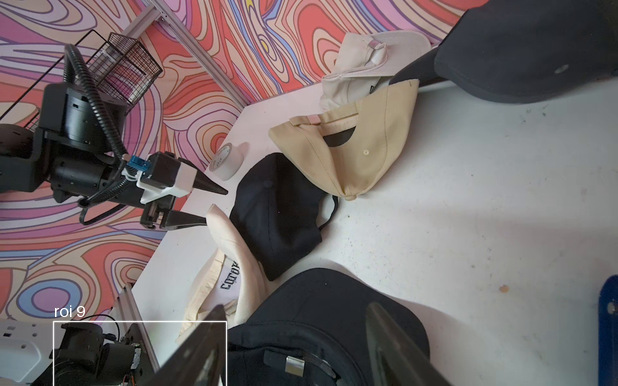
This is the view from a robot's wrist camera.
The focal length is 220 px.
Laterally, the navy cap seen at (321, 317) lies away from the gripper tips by 2.4cm to the right.
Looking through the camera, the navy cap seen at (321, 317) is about 23.9cm away.
